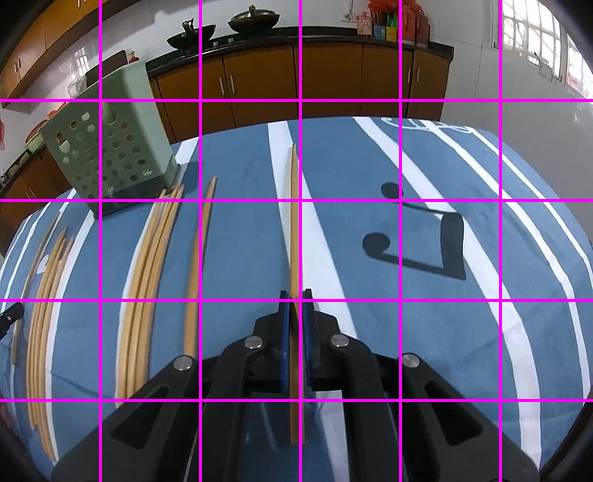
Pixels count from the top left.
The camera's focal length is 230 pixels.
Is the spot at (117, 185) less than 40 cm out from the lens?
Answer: Yes.
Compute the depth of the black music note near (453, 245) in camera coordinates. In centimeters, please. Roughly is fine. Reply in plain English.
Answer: From the viewpoint of this photo, the black music note near (453, 245) is 15 cm away.
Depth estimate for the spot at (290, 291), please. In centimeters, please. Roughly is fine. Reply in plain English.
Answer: Relative to the camera, the spot at (290, 291) sits at a depth of 13 cm.
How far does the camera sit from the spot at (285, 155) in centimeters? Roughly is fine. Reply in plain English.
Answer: The spot at (285, 155) lies at roughly 24 cm from the camera.
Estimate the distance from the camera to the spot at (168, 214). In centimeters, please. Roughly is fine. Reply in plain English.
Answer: From the look of it, the spot at (168, 214) is 18 cm from the camera.
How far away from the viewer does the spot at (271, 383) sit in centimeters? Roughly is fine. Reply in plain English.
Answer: The spot at (271, 383) sits 6 cm from the camera.
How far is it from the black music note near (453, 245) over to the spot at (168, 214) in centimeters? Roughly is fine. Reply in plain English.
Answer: The segment joining the black music note near (453, 245) and the spot at (168, 214) has a length of 25 cm.
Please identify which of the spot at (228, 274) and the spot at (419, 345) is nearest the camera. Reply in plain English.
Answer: Comparing the spot at (228, 274) with the spot at (419, 345), the nearer to the camera is the spot at (419, 345).
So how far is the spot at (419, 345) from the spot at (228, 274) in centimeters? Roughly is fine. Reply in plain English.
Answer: The 3D distance between the spot at (419, 345) and the spot at (228, 274) comes to 13 cm.
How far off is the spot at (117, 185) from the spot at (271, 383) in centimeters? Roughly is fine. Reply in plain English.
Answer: The vector from the spot at (271, 383) to the spot at (117, 185) has a length of 24 cm.
